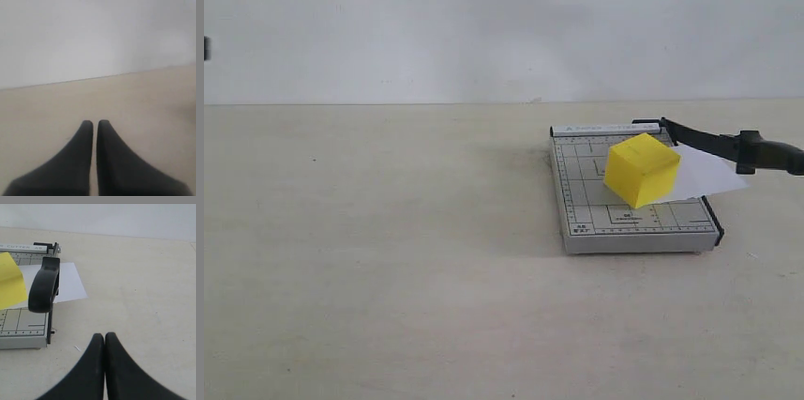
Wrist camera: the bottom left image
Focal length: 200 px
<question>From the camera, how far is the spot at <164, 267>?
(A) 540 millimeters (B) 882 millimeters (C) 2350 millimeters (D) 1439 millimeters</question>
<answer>A</answer>
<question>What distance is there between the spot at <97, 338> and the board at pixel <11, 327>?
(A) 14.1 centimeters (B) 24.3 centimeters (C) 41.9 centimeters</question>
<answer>B</answer>
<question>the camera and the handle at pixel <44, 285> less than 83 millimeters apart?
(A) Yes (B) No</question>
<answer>B</answer>
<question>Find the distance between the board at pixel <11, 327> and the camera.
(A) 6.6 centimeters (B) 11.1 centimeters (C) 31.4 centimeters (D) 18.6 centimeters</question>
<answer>C</answer>
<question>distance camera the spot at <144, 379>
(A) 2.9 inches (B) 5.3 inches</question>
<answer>A</answer>
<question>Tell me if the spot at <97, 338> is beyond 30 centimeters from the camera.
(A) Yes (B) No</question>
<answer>B</answer>
